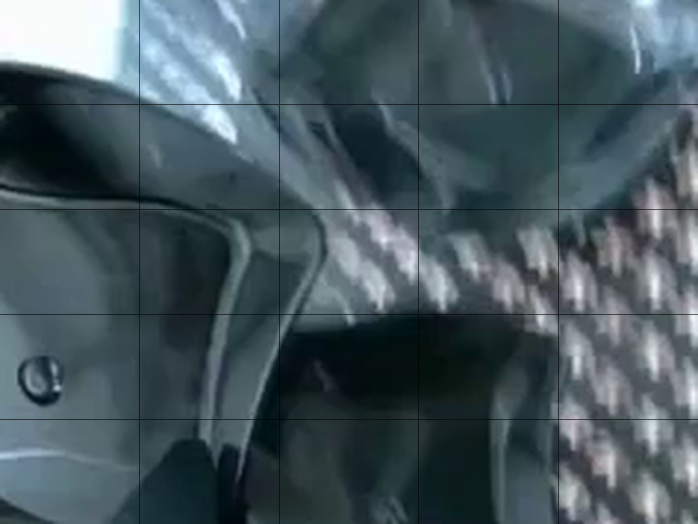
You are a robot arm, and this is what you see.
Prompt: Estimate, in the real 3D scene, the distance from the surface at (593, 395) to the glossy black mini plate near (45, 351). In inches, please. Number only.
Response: 5.5

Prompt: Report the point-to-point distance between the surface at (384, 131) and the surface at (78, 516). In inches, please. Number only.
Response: 5.3

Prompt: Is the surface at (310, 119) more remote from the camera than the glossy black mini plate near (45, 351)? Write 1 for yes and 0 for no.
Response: 1

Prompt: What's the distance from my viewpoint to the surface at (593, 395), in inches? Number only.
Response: 9.0

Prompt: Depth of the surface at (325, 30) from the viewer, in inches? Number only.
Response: 9.7

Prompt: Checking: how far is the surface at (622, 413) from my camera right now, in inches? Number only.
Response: 8.9

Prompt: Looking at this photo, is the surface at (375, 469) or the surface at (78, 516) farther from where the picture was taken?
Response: surface at (375, 469)

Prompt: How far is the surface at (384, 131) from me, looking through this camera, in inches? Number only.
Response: 9.2

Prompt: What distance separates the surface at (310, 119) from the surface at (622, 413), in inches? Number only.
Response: 3.9

